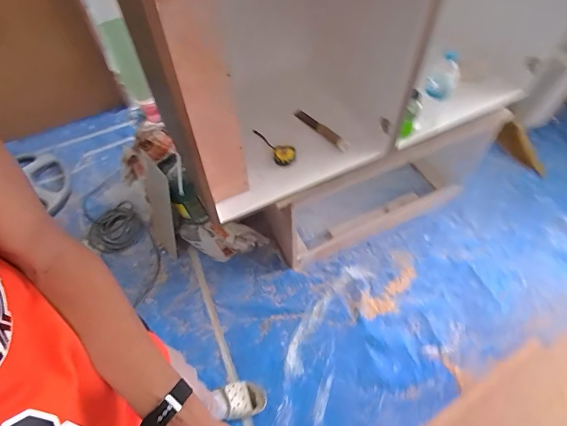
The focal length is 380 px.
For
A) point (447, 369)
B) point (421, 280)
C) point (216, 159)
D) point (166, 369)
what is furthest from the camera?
point (421, 280)

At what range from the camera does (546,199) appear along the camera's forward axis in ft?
5.838

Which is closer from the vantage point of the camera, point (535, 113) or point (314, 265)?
point (314, 265)

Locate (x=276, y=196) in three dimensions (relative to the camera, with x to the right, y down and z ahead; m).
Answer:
(-0.022, -0.051, 1.174)

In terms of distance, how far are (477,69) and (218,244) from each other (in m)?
1.215

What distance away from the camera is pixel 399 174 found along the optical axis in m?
1.839

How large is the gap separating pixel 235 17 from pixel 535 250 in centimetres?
152.2

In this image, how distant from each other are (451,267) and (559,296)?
40.4 centimetres

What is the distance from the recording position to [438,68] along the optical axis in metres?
1.142

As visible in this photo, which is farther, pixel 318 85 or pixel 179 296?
pixel 179 296

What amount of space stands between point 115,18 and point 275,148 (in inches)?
43.38

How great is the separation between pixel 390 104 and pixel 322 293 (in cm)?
75.9

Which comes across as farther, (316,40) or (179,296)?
(179,296)

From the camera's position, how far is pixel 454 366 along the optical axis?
4.437ft

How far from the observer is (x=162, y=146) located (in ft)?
4.840

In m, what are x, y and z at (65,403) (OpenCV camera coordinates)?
(-0.211, 0.184, 0.368)

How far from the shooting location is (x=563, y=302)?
145.6cm

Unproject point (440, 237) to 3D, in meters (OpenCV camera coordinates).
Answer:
(0.692, 0.108, 1.685)

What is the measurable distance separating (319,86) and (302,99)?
0.078 m

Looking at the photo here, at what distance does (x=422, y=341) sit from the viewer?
1411 millimetres

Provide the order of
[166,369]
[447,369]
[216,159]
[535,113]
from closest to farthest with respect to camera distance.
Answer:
[166,369] < [216,159] < [447,369] < [535,113]

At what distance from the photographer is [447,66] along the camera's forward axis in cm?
113.5

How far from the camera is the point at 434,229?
1706 millimetres
